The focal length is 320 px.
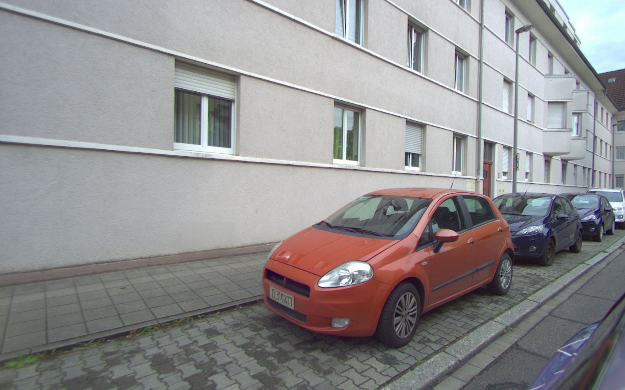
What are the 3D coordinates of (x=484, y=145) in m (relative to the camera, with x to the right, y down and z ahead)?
(7.94, -2.00, 14.53)

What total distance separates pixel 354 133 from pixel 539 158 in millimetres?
14710

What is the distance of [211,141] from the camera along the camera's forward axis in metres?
6.43

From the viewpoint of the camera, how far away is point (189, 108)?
20.2 feet

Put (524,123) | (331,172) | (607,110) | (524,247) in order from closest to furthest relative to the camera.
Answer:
1. (524,247)
2. (331,172)
3. (524,123)
4. (607,110)

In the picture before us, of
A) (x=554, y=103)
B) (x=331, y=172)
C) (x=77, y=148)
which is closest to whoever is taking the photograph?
(x=77, y=148)

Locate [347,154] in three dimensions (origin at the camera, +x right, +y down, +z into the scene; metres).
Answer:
(1.08, -0.98, 8.97)

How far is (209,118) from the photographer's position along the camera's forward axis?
642 cm

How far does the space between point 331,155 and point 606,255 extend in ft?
22.6

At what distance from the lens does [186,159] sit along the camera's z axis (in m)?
5.53

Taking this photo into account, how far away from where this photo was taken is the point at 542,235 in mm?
6398

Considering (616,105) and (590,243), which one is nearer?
(590,243)

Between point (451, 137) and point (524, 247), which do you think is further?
point (451, 137)

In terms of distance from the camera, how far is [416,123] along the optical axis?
10.4 m

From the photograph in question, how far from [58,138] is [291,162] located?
3.97 metres

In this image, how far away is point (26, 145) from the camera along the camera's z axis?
4200 mm

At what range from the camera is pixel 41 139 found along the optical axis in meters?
4.28

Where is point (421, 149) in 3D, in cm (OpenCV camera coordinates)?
(371, -132, 1057)

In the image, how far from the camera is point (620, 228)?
1319cm

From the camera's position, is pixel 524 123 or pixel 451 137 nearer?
pixel 451 137

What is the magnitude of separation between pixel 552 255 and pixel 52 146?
8.86 m

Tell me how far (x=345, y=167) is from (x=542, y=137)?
16.0 m

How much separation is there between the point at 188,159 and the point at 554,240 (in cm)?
736
